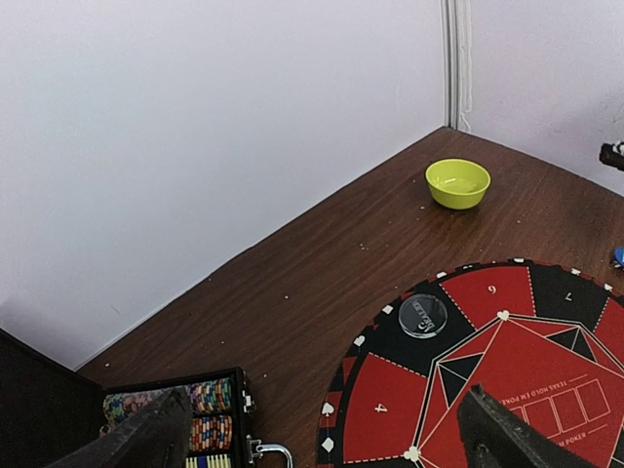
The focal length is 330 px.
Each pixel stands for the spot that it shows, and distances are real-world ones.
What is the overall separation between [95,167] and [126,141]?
0.05 meters

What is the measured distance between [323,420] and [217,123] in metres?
0.41

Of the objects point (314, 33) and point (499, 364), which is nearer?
point (499, 364)

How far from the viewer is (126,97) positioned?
1.115 feet

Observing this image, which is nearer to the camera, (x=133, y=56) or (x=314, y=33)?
(x=133, y=56)

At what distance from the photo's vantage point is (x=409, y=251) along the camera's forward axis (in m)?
0.49

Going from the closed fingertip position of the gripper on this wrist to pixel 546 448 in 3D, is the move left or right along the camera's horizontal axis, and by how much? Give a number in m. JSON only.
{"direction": "right", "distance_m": 0.050}

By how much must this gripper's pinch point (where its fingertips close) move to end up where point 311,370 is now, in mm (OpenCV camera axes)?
(-13, 98, 281)

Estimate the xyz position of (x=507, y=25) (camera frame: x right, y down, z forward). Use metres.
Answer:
(0.414, -0.485, 0.539)

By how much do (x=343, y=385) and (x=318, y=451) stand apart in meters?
0.08

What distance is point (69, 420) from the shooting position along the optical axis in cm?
27.8

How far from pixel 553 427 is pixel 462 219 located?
353mm

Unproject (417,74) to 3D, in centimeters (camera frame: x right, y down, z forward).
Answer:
(21.9, -38.4, 65.6)

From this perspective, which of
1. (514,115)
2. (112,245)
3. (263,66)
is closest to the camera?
(112,245)

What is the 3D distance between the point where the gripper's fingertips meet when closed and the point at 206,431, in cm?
27.9

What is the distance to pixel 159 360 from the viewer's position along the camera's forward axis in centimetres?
41.4

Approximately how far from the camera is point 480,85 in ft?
2.26

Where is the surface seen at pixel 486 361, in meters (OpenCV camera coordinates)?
(0.192, 0.136, 0.334)

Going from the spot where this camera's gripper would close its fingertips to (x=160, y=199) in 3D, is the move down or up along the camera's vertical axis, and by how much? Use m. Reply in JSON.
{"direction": "up", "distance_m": 0.116}

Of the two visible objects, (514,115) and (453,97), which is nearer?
(514,115)

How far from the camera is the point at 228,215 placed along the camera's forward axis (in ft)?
1.69

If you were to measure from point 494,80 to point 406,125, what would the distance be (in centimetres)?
26.1

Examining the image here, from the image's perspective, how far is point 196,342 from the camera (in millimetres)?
428

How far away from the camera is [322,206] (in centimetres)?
60.9

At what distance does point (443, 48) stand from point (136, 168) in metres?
0.72

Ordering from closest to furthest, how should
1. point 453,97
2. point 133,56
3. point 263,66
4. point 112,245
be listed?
point 133,56 < point 112,245 < point 263,66 < point 453,97

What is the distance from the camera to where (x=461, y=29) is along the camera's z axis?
0.62 m
